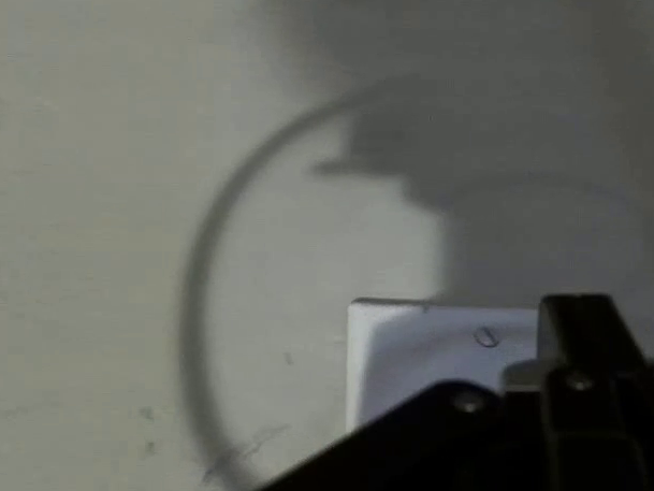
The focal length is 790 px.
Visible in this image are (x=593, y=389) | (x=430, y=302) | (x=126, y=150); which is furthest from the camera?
(x=126, y=150)

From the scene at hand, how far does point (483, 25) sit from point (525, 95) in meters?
0.055

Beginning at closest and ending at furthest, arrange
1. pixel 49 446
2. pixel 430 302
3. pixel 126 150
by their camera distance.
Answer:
pixel 49 446, pixel 430 302, pixel 126 150

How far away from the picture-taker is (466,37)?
0.364 meters

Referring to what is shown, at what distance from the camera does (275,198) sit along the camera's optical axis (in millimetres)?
283

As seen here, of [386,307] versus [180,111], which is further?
[180,111]

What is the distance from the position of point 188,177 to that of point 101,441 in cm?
10.5

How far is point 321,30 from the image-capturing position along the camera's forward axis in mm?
360

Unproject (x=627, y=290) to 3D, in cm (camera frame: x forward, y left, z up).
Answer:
(25.8, -10.3, -1.5)

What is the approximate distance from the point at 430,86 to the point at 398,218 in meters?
0.083

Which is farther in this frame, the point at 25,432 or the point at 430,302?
the point at 430,302

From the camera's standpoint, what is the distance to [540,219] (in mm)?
281

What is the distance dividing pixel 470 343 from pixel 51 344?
121 mm

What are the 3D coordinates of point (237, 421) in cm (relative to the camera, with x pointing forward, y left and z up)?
(22.0, 2.4, -4.8)

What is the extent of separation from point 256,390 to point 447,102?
0.522ft

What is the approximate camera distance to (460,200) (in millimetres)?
287

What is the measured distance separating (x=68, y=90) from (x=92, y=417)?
0.486 ft

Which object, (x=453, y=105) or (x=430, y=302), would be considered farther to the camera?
(x=453, y=105)

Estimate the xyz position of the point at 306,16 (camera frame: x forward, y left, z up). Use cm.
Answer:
(36.7, 0.8, 10.4)

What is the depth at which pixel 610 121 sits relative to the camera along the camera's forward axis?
325mm

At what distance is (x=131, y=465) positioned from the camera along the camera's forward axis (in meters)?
0.210

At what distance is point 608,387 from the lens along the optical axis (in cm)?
12.2

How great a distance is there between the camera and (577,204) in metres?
0.288
